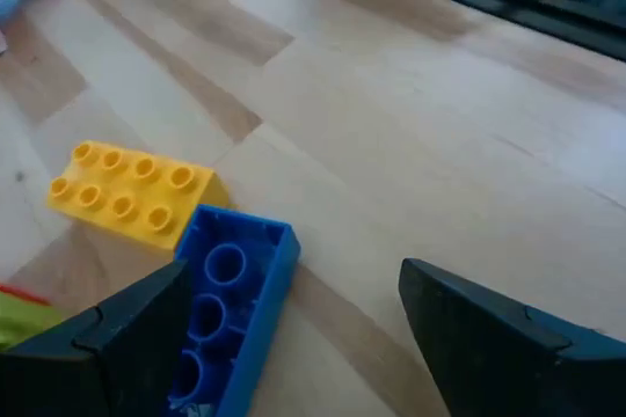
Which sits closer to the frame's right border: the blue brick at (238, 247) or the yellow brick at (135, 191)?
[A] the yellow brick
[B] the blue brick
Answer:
[B]
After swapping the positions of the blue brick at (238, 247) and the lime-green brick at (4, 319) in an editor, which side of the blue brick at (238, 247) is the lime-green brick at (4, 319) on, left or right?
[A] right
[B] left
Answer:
[A]
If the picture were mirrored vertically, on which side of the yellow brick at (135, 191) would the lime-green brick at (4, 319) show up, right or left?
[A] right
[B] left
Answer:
[B]
